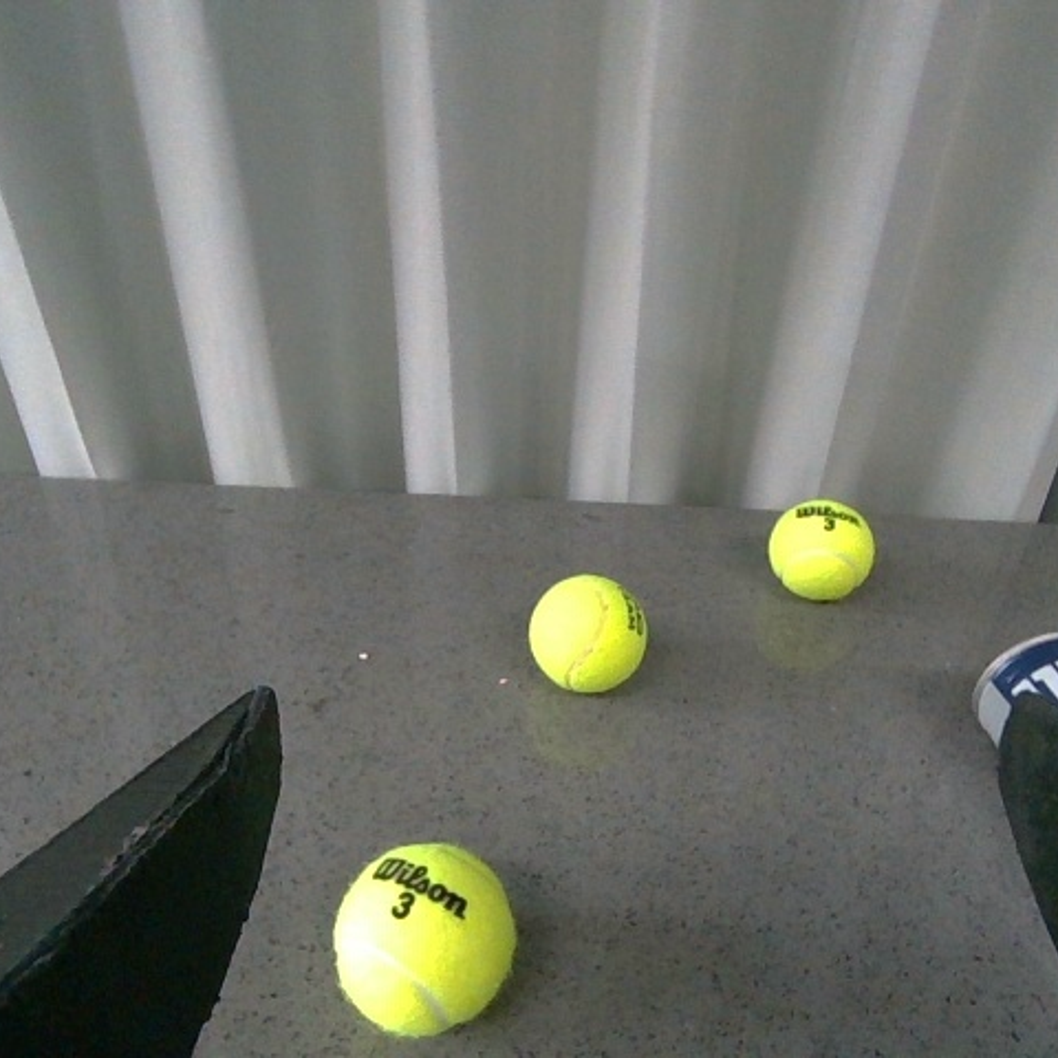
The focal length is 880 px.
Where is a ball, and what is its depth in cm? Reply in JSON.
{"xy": [424, 931], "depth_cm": 31.3}
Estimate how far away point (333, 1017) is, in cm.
33.8
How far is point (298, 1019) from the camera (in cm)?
33.7
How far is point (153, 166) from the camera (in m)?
0.583
